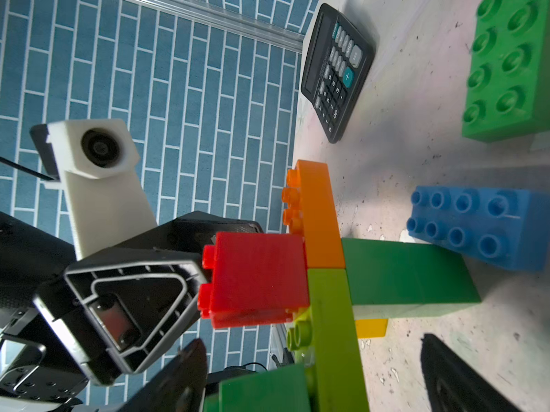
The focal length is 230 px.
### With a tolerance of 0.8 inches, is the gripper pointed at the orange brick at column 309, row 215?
No.

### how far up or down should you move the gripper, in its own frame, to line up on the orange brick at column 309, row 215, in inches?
Up 1.3 inches.

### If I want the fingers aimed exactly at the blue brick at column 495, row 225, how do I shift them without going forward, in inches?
Right 3.2 inches, then up 1.5 inches.

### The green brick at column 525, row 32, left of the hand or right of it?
Right.

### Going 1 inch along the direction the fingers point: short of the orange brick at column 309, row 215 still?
Yes.

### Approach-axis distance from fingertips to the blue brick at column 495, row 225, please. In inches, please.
1.1 inches.

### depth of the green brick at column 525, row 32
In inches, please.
3.9 inches.

